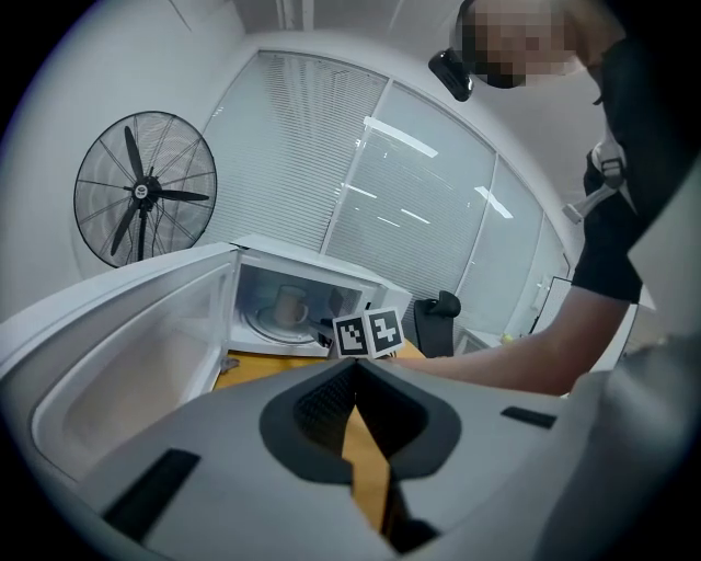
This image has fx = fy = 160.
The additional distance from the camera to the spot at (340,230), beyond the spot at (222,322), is 0.711m.
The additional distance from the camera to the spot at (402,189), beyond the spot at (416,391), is 0.905m.
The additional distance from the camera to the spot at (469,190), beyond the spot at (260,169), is 0.245m.
